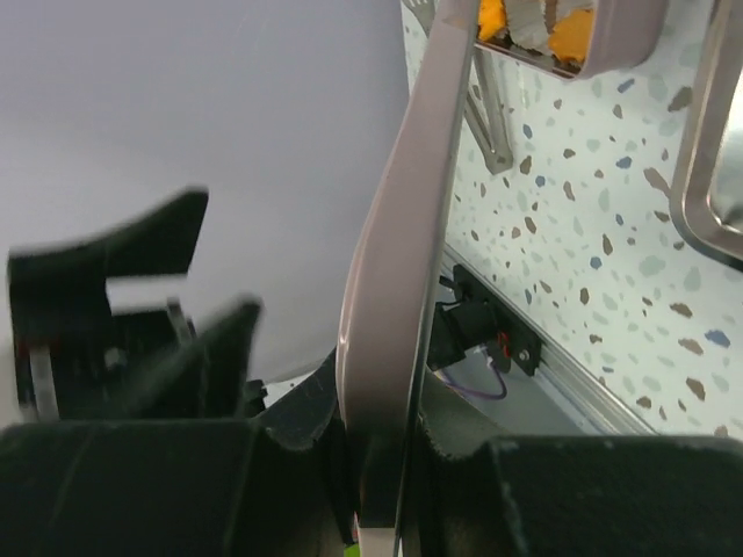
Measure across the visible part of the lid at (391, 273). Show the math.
Real span ≈ 1.5 cm
Edges: (351, 267), (436, 280)
Apparent span = √((436 − 351)² + (280 − 267)²) = 86 px
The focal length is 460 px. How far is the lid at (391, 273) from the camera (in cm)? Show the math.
Distance from the camera = focal length × real span ÷ apparent span = 460 × 1.5 ÷ 86 = 8.0 cm
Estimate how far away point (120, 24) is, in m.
0.548
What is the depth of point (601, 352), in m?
0.466
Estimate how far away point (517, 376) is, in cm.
65.7
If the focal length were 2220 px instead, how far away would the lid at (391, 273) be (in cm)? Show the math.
Distance from the camera = focal length × real span ÷ apparent span = 2220 × 1.5 ÷ 86 = 38.7 cm
